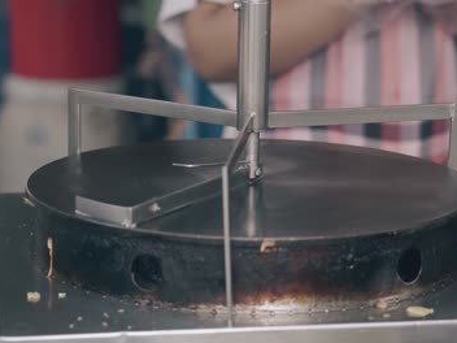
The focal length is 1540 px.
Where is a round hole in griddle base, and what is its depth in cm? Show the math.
Pixel: (409, 265)
Edge pixels: (407, 283), (412, 248)
Apparent size = sqrt((412 - 407)^2 + (283 - 248)^2) = 35 px
Physical size ≈ 3.3 cm
Distance = focal length * physical size / apparent size = 1540 * 3.3 / 35 = 145.2 cm
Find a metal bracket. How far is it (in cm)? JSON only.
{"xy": [383, 117], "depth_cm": 153.2}
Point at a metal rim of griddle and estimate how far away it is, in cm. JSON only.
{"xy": [269, 198], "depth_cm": 143.2}
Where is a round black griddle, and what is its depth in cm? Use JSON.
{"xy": [273, 226], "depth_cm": 135.3}
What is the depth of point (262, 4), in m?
1.450
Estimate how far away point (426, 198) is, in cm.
144.8
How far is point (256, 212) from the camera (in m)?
1.390
